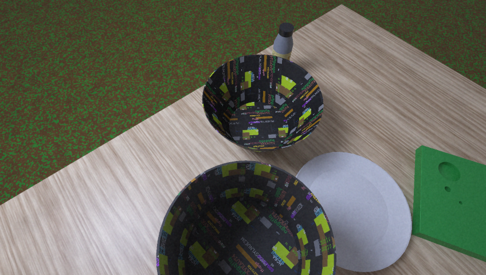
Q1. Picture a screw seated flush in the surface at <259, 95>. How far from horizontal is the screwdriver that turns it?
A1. 26 degrees

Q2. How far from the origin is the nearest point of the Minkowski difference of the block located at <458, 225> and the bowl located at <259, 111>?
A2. 23 centimeters

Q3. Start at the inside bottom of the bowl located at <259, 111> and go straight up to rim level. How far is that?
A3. 10 centimeters

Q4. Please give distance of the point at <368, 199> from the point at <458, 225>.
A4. 14 centimeters

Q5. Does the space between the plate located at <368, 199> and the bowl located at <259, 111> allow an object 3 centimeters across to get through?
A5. yes

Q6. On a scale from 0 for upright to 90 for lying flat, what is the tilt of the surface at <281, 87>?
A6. 25 degrees

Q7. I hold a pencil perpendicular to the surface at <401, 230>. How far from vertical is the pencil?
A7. 21 degrees

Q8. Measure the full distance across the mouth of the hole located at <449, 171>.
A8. 4 centimeters

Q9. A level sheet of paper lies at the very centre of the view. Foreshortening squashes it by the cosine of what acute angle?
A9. 30 degrees

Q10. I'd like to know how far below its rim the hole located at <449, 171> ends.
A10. 1 centimeter

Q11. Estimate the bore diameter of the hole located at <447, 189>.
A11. 1 centimeter

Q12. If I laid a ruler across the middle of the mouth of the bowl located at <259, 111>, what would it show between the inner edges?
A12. 21 centimeters

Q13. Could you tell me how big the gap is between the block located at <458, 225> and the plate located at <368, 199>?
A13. 1 centimeter

